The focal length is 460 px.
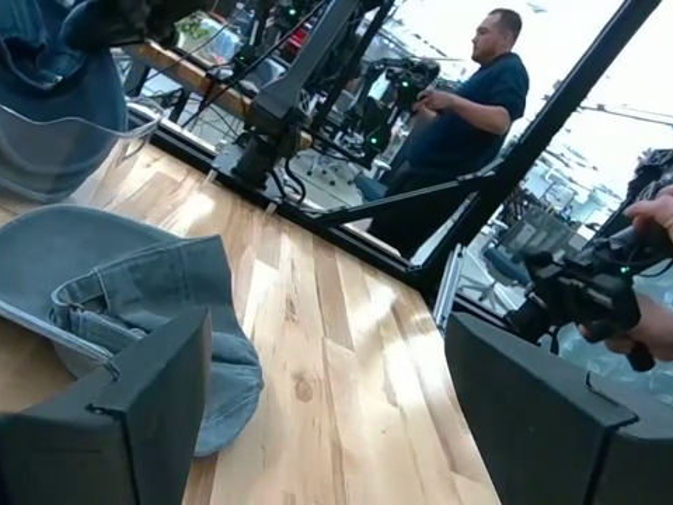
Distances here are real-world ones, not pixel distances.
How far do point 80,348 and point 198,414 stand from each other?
204 mm

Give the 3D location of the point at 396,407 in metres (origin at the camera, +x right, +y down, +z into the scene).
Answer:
(0.060, 0.158, 0.465)

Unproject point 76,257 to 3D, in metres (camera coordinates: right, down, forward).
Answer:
(-0.197, 0.004, 0.329)

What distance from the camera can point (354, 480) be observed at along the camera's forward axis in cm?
34.2

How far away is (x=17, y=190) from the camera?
1.204 ft

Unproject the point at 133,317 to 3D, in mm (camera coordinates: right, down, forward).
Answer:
(-142, 46, 308)

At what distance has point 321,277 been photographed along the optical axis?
638 millimetres

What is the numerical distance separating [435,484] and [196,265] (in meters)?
0.276

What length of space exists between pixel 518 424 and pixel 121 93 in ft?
1.532

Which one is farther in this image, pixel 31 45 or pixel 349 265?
pixel 349 265

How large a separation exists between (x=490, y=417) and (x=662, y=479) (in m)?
0.036

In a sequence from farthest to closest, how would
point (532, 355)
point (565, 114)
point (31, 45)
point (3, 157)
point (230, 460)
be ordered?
point (565, 114), point (31, 45), point (3, 157), point (230, 460), point (532, 355)

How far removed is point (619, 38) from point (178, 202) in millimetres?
678

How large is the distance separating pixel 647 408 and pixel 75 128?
0.400 m

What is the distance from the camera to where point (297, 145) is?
724 millimetres

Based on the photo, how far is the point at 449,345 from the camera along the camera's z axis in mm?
108

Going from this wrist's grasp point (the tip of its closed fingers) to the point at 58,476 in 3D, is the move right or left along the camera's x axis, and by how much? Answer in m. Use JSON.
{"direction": "left", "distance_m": 0.030}

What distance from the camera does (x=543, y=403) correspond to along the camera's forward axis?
0.247ft

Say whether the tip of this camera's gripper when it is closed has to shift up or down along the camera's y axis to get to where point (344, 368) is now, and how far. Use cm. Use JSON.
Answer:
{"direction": "down", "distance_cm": 9.9}

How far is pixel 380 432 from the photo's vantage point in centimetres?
41.2

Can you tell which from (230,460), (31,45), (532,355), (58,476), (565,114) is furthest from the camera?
(565,114)

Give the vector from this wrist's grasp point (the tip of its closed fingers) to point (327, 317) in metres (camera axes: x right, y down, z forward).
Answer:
(-0.014, 0.058, 0.432)

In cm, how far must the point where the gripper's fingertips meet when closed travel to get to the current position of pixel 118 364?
5.4

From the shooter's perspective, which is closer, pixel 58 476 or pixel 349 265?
pixel 58 476

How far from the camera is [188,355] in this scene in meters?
0.082

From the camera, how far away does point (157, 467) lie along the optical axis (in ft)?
0.230

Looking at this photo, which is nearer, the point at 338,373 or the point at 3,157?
the point at 3,157
